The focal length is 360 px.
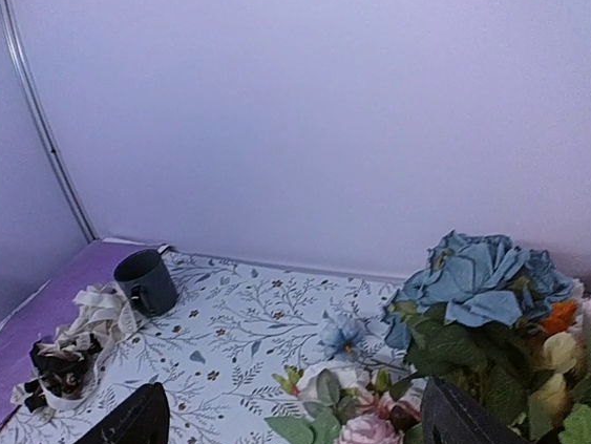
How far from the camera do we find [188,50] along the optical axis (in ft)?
1.622

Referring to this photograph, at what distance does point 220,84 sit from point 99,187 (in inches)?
19.40

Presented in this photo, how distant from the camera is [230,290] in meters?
0.592

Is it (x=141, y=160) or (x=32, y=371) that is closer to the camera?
(x=32, y=371)

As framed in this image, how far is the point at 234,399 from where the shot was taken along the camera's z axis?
0.399 metres

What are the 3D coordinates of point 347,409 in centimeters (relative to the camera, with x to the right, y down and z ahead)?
(5.0, 17.6, 30.3)

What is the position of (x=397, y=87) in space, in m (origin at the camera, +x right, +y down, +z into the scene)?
(0.123, -0.162, 0.401)

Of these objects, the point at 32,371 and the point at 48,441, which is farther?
the point at 32,371

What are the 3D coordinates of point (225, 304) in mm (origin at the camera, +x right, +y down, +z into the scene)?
(-113, 134, 562)

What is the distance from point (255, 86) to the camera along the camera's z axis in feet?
1.583

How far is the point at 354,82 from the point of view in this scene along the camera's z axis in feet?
1.379

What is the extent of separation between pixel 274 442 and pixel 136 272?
1.269ft

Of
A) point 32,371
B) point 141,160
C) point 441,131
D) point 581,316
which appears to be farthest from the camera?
point 141,160

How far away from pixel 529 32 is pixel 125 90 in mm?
651

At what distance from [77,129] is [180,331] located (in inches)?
21.83

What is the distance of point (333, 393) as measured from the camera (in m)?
0.316

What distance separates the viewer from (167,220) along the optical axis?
0.732 meters

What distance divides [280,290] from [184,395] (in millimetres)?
227

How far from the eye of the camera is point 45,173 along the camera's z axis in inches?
31.47

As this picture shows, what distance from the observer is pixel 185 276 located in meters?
0.656

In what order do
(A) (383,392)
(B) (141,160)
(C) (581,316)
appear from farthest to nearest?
(B) (141,160), (A) (383,392), (C) (581,316)

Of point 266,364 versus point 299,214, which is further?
point 299,214

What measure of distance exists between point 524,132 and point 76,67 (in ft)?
2.685
